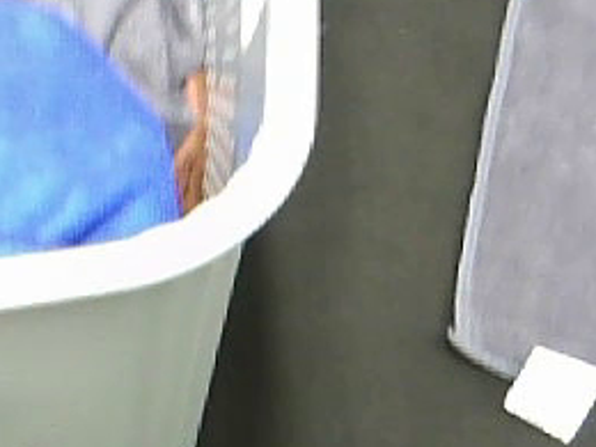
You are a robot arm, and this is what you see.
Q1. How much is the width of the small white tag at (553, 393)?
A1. 1.1 in

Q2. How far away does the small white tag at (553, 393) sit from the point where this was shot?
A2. 16.1 in

